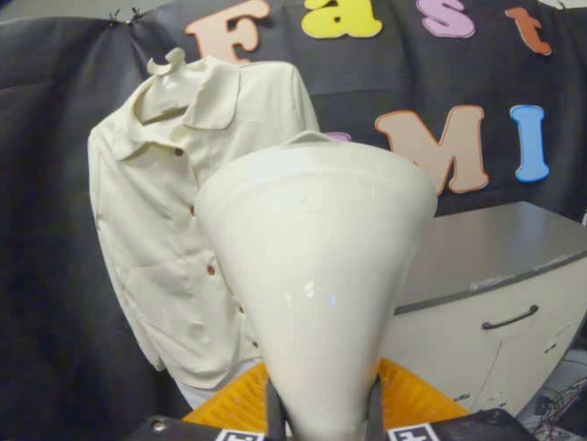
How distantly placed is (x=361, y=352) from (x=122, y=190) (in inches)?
17.35

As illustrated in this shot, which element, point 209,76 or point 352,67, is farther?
point 352,67

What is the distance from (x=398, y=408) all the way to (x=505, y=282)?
39.8 cm

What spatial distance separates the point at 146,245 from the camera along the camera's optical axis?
0.405 m

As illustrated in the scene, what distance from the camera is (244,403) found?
0.085 metres

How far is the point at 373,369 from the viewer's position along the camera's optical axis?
0.093m

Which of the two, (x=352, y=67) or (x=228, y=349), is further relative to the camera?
(x=352, y=67)

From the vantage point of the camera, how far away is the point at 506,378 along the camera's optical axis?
0.394 metres

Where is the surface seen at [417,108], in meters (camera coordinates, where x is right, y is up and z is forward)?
(0.336, 0.367, 0.693)

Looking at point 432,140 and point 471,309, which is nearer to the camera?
point 471,309

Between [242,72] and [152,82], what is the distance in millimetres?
161

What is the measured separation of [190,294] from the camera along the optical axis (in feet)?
1.403

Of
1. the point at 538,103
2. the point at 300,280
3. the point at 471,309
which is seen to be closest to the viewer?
the point at 300,280

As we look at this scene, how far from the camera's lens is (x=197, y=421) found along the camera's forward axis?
2.72 inches

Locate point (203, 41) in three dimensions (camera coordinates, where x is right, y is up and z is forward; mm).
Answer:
(-300, 631, 678)

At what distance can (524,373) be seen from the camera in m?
0.392

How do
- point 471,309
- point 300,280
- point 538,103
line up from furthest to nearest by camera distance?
point 538,103 > point 471,309 > point 300,280

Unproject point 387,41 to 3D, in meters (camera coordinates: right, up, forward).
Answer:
(0.248, 0.608, 0.641)

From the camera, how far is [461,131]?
692 mm

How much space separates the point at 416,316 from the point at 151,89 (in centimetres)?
58.1

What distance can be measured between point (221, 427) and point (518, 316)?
502 millimetres

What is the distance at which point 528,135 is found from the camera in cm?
65.7

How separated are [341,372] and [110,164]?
1.563 ft
